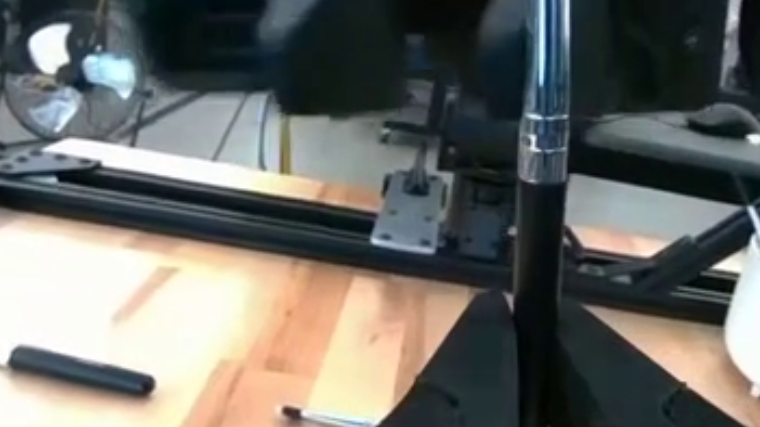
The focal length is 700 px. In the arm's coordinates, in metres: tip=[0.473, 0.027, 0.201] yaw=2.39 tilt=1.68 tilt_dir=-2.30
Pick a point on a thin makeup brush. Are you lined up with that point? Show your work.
Thin makeup brush: at (542, 148)
Spot straight below the gripper: (538, 328)
Gap right in the picture ≈ -0.007 m
Gap up in the picture ≈ -0.016 m, ignoring height (the point only appears above the landing spot because of the viewpoint)
Picture right, in the arm's axes = (cos(yaw), sin(yaw)) = (cos(2.39), sin(2.39)) = (-0.731, 0.683)
Picture up, in the arm's axes = (-sin(yaw), cos(yaw)) = (-0.683, -0.731)
Move = gap right × picture right + gap up × picture up = -0.007 × (-0.731, 0.683) + (-0.016) × (-0.683, -0.731) = (0.016, 0.007) m
New position = tip + move = (0.473, 0.027) + (0.016, 0.007) = (0.489, 0.034) m
Distance to move = √(0.016² + 0.007²) = 0.017 m
Lined up (within 0.02 m)? 0.017 < 0.02, so yes
